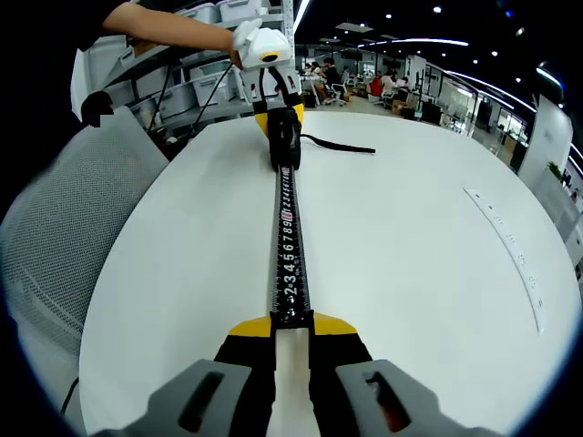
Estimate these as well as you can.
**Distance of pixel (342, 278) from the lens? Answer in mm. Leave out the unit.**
154

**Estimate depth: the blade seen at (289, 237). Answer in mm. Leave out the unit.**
165

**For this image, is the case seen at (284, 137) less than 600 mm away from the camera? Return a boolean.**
True

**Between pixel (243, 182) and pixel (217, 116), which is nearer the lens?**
pixel (243, 182)

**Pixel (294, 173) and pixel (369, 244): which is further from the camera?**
pixel (294, 173)

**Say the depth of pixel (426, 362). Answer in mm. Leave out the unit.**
93

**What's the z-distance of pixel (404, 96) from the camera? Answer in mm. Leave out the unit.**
3373

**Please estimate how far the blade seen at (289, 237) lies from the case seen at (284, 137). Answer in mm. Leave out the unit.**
150

